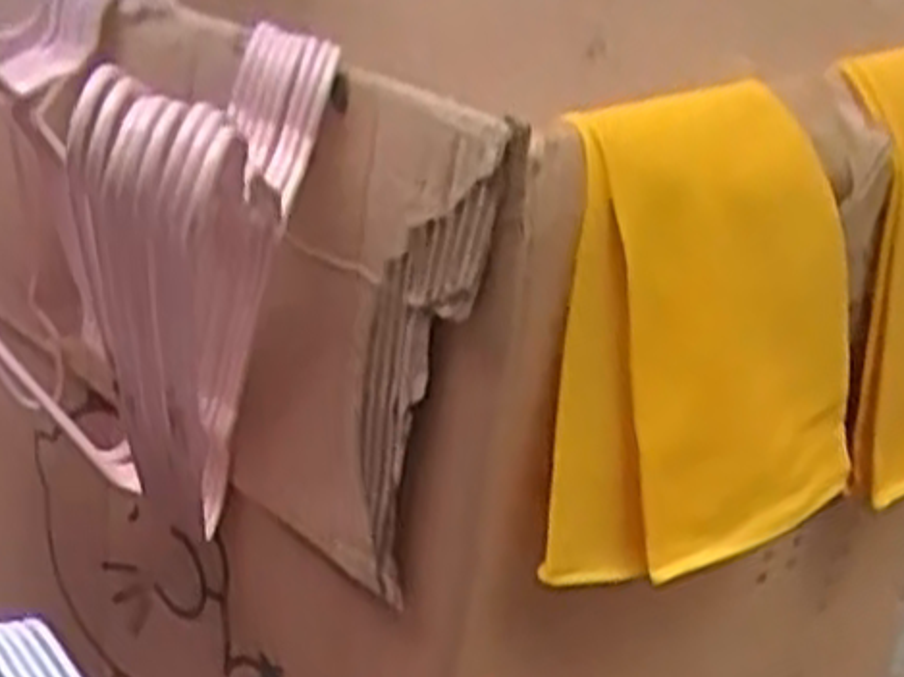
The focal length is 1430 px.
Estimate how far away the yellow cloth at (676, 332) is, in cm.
72.4
